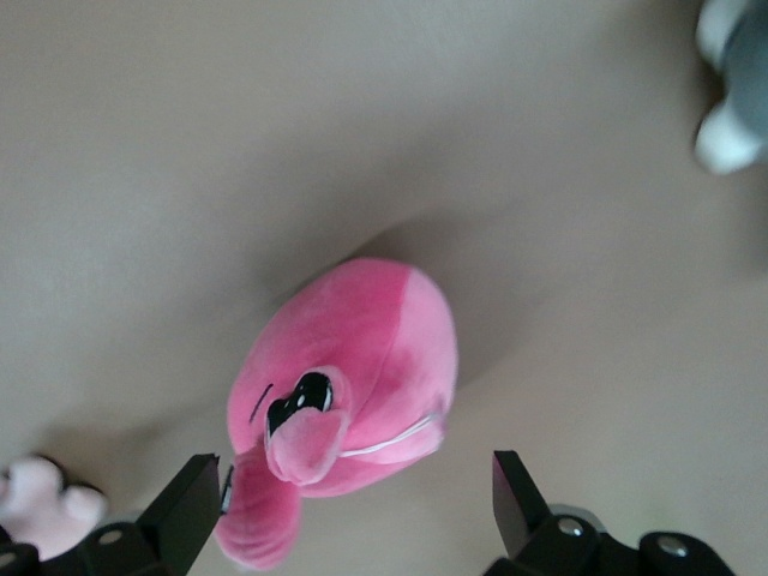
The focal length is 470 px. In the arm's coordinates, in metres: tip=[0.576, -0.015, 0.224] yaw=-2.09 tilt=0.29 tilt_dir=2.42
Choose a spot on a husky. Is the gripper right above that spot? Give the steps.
Husky: pixel (735, 84)
Where the gripper would land: (378, 308)
Error right in the image: about 0.213 m
Error up in the image: about 0.124 m
Image right, in the arm's axes = (cos(yaw), sin(yaw)) = (cos(-2.09), sin(-2.09)) = (-0.496, -0.868)
Image up, in the arm's axes = (-sin(yaw), cos(yaw)) = (0.868, -0.496)
Move = error right * image right + error up * image up = 0.213 * (-0.496, -0.868) + 0.124 * (0.868, -0.496) = (0.002, -0.246) m
Goal = tip + move = (0.576, -0.015) + (0.002, -0.246) = (0.578, -0.261) m
Length of the move = sqrt(0.002^2 + (-0.246)^2) = 0.246 m
Lined up (within 0.02 m)? 0.246 >= 0.02, so no
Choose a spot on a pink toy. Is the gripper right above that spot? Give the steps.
Pink toy: pixel (349, 373)
Where the gripper would land: (378, 308)
Error right in the image: about -0.012 m
Error up in the image: about -0.019 m
Image right, in the arm's axes = (cos(yaw), sin(yaw)) = (cos(-2.09), sin(-2.09)) = (-0.496, -0.868)
Image up, in the arm's axes = (-sin(yaw), cos(yaw)) = (0.868, -0.496)
Move = error right * image right + error up * image up = -0.012 * (-0.496, -0.868) + (-0.019) * (0.868, -0.496) = (-0.011, 0.020) m
Goal = tip + move = (0.576, -0.015) + (-0.011, 0.020) = (0.565, 0.005) m
Length of the move = sqrt((-0.011)^2 + 0.020^2) = 0.023 m
Lined up (within 0.02 m)? 0.023 >= 0.02, so no
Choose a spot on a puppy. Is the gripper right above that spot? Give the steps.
Puppy: pixel (42, 505)
Where the gripper would land: (378, 308)
Error right in the image: about -0.326 m
Error up in the image: about -0.238 m
Image right, in the arm's axes = (cos(yaw), sin(yaw)) = (cos(-2.09), sin(-2.09)) = (-0.496, -0.868)
Image up, in the arm's axes = (-sin(yaw), cos(yaw)) = (0.868, -0.496)
Move = error right * image right + error up * image up = -0.326 * (-0.496, -0.868) + (-0.238) * (0.868, -0.496) = (-0.045, 0.401) m
Goal = tip + move = (0.576, -0.015) + (-0.045, 0.401) = (0.531, 0.386) m
Length of the move = sqrt((-0.045)^2 + 0.401^2) = 0.404 m
Lined up (within 0.02 m)? 0.404 >= 0.02, so no
